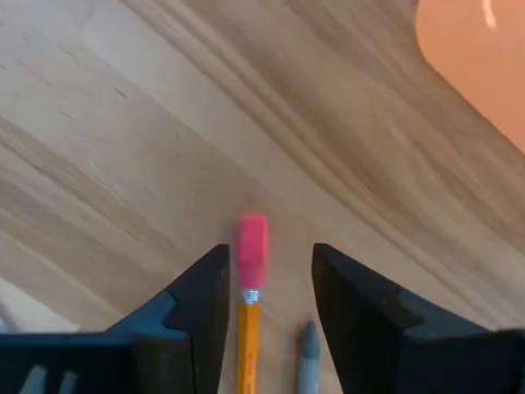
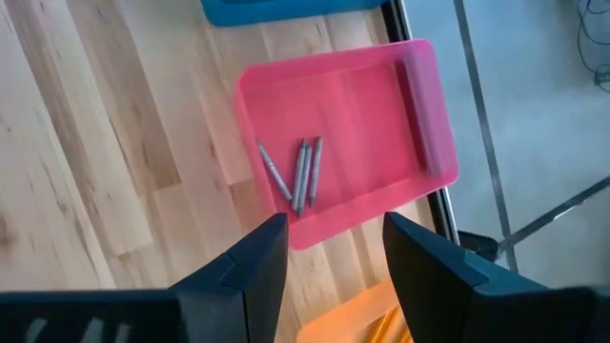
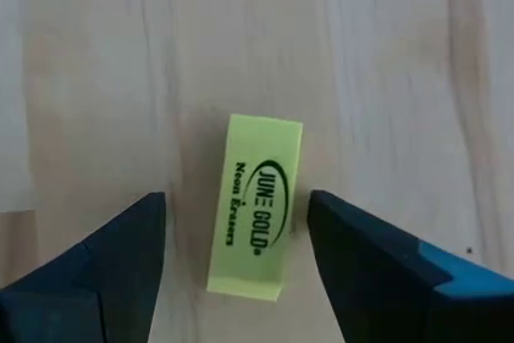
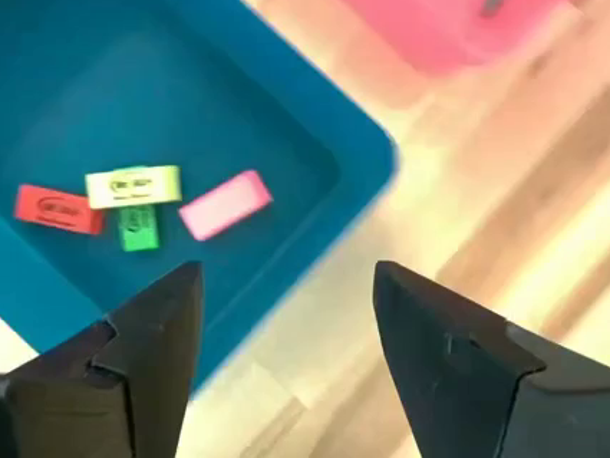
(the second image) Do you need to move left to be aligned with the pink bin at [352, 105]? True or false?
False
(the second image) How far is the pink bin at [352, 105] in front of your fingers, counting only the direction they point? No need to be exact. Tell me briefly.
The pink bin at [352, 105]: 13 inches.
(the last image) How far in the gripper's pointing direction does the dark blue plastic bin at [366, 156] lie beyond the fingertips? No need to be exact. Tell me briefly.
6 inches forward.
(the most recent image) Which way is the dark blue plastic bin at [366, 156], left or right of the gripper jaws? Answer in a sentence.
I'm going with right.
